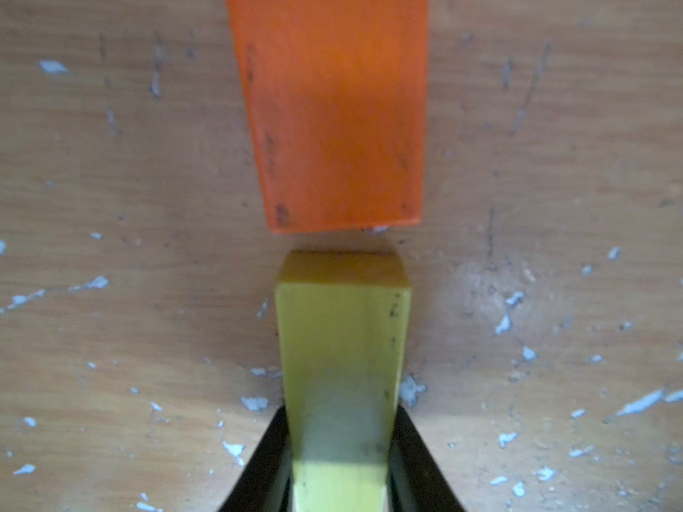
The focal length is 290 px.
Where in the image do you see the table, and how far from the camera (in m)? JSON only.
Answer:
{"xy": [94, 177], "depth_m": 0.063}

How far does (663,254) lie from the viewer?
7.1 centimetres

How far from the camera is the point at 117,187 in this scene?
6.4cm

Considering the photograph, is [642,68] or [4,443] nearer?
[642,68]

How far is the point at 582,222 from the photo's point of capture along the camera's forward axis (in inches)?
2.65

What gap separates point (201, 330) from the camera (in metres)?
0.08

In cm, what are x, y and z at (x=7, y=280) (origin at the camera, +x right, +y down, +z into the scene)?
(-8.8, 0.6, 7.4)

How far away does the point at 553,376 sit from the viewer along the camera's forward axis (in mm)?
87

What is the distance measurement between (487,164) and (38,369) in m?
0.14

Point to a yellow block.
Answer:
(342, 346)

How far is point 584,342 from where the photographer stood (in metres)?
0.08

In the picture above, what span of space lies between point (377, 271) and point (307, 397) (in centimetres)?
3.4

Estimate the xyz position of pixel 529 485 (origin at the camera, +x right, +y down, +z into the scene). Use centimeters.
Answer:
(7.2, 8.2, 11.0)

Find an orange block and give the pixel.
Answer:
(338,115)

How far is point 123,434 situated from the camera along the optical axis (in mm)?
99

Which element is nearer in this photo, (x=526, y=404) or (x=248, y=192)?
(x=248, y=192)

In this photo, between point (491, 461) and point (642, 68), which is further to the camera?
point (491, 461)

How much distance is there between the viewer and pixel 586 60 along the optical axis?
55 mm

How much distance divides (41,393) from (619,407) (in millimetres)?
186

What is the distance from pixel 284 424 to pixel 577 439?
0.10m
